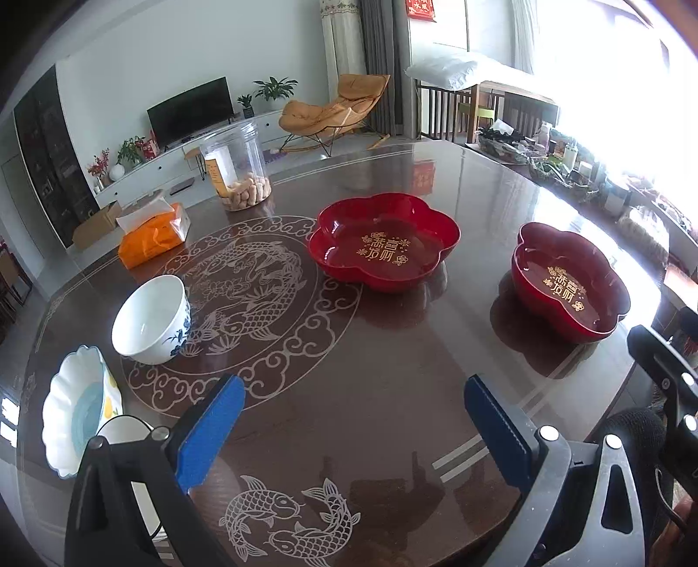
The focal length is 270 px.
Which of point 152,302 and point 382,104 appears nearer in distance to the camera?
point 152,302

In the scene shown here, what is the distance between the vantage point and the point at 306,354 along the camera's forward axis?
0.25 metres

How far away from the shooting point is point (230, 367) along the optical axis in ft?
0.81

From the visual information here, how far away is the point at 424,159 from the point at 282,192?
0.34 m

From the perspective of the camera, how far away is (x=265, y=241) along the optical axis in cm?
38.1

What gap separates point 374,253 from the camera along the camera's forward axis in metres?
0.33

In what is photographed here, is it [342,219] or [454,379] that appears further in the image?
[342,219]

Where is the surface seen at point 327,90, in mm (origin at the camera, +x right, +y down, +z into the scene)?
(-276, -2258, 2241)

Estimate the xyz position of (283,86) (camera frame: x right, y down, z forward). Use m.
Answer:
(-0.704, -2.148, 1.997)

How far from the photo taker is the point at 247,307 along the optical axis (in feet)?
0.98

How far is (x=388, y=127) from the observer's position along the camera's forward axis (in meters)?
2.20

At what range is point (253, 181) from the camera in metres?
0.44

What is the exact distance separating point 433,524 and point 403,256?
11.23 inches

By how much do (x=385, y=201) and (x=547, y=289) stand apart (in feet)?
0.82

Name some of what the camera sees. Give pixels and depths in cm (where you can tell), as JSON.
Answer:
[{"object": "scalloped white plate", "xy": [74, 415]}, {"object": "dark wooden table", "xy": [393, 371], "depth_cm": 23.2}, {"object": "round white dish", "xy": [124, 430]}, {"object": "orange tissue pack", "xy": [153, 233], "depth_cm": 37.8}]

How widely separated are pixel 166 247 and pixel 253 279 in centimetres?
23.3

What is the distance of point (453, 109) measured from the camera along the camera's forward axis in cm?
169.1

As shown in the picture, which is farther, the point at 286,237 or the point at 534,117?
the point at 534,117
